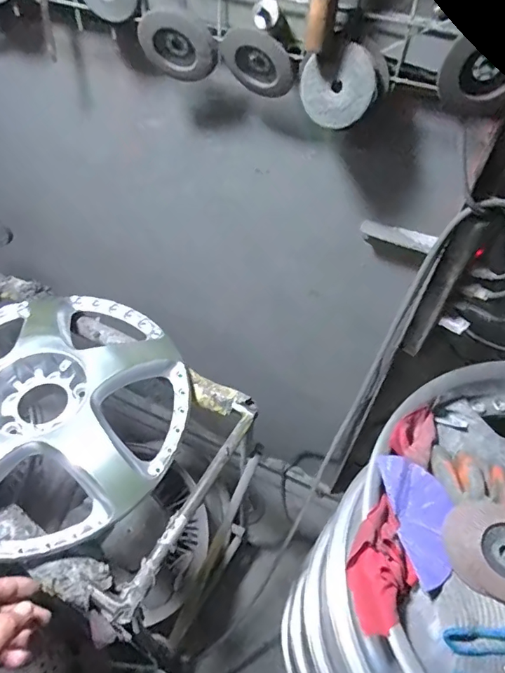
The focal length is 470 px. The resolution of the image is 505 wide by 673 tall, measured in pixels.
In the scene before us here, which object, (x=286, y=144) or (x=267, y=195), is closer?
(x=286, y=144)

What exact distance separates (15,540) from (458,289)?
0.68 meters

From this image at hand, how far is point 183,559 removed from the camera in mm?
958

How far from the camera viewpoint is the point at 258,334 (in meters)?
1.04

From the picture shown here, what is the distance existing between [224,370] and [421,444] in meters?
0.62

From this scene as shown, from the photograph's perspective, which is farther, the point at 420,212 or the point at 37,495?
the point at 37,495

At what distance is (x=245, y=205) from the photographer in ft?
2.62

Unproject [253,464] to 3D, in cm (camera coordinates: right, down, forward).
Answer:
(0.2, 22.2, 80.6)

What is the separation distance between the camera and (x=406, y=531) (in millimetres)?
500

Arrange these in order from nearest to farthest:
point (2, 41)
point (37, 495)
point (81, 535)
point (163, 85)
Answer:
point (81, 535), point (163, 85), point (2, 41), point (37, 495)

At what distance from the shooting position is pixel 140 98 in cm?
71.0

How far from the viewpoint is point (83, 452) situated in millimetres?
624

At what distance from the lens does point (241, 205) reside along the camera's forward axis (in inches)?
31.56

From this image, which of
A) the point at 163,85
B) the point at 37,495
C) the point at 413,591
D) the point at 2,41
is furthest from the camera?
the point at 37,495

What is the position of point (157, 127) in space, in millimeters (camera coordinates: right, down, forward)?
(-152, -334, 743)

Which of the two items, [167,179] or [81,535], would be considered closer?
[81,535]

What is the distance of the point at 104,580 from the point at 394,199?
622mm

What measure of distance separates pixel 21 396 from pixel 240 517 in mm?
610

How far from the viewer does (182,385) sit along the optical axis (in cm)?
69.7

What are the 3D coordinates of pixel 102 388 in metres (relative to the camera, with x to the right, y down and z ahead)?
(-0.206, 0.071, 0.641)

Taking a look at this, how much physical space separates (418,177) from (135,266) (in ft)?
1.95

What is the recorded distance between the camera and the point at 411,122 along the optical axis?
0.56 meters

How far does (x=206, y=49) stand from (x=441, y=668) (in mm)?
716
